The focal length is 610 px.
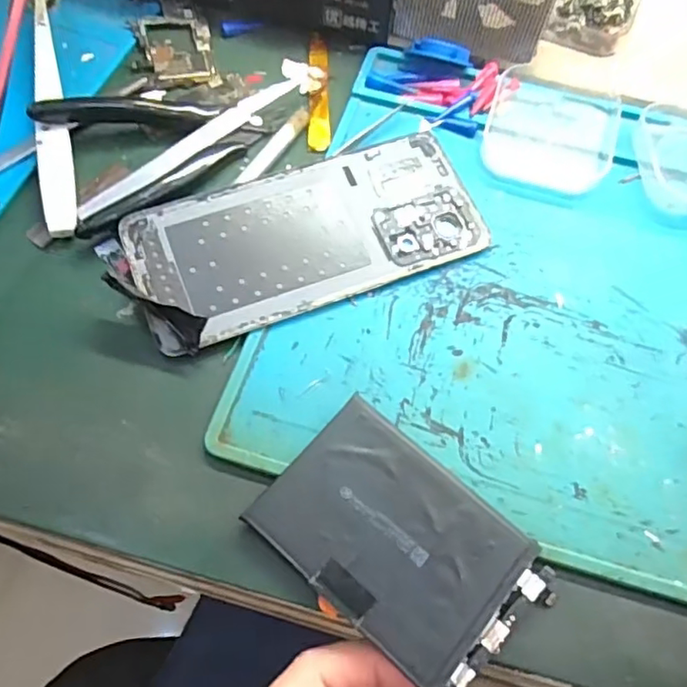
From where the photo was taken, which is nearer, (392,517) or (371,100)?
(392,517)

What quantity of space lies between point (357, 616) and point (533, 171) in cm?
22.6

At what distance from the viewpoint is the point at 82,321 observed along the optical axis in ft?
0.853

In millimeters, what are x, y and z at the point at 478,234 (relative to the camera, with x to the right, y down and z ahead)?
(63, -51, 283)

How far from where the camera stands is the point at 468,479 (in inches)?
9.18

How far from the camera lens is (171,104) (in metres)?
0.316

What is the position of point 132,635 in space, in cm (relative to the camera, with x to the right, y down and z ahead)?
(-29.0, 40.1, 83.4)

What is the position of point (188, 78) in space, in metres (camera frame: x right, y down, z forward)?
(-0.084, -0.143, 0.326)

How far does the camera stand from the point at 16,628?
88.0 cm

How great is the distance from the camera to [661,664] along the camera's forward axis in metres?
0.209

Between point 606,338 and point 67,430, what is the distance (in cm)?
22.8

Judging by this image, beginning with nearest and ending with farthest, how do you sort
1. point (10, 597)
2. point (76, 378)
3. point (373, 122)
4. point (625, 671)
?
1. point (625, 671)
2. point (76, 378)
3. point (373, 122)
4. point (10, 597)

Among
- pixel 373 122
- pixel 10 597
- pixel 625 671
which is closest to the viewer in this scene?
pixel 625 671

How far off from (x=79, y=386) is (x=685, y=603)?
0.243 meters

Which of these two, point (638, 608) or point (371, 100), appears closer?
point (638, 608)

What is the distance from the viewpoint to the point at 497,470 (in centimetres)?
23.5

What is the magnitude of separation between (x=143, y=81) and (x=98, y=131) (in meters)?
0.042

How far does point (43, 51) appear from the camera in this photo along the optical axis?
31.4 cm

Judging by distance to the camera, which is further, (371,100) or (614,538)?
(371,100)

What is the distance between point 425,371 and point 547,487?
0.066 metres

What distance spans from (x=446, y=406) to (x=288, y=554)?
0.280 feet

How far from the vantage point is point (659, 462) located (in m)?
0.240

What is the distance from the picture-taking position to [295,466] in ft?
0.746
